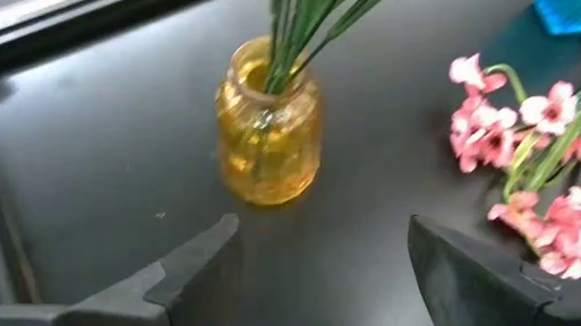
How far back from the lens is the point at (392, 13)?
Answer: The point at (392, 13) lies at roughly 32.2 cm from the camera.
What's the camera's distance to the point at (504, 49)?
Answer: In this image, the depth of the point at (504, 49) is roughly 31.3 cm.
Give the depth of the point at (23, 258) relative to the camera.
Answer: In this image, the depth of the point at (23, 258) is roughly 23.4 cm.
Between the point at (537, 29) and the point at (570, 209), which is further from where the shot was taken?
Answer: Comparing the point at (537, 29) and the point at (570, 209), the more distant object is the point at (537, 29).
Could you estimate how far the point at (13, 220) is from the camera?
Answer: The depth of the point at (13, 220) is 24.2 cm.
